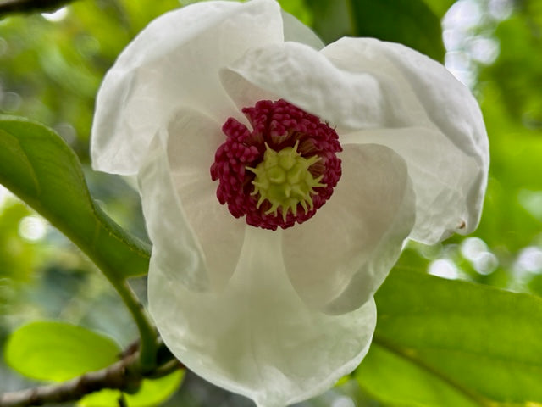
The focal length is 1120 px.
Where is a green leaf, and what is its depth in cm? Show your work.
Pixel: (58, 351)
Edges: (4, 350), (119, 352)
Apparent size = √((119 - 4)² + (352 - 350)²) = 115 px
Physical size ≈ 3.3 cm
Depth = focal length · physical size / apparent size = 1120 · 3.3 / 115 = 32.1 cm
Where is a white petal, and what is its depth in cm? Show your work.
Pixel: (428, 133)
Edges: (376, 40), (474, 226)
Apparent size = √((474 - 376)² + (226 - 40)²) = 210 px
Physical size ≈ 4.1 cm
Depth = focal length · physical size / apparent size = 1120 · 4.1 / 210 = 21.9 cm
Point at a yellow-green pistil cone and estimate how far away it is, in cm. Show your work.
Pixel: (285, 181)
Edges: (266, 144), (305, 212)
Apparent size = √((305 - 266)² + (212 - 144)²) = 78 px
Physical size ≈ 1.7 cm
Depth = focal length · physical size / apparent size = 1120 · 1.7 / 78 = 24.4 cm
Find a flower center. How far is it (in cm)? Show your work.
Pixel: (277, 165)
Edges: (221, 203), (328, 126)
Apparent size = √((328 - 221)² + (203 - 126)²) = 132 px
Physical size ≈ 2.8 cm
Depth = focal length · physical size / apparent size = 1120 · 2.8 / 132 = 23.8 cm
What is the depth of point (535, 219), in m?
0.403
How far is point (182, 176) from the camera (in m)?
0.234
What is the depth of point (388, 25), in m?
0.297
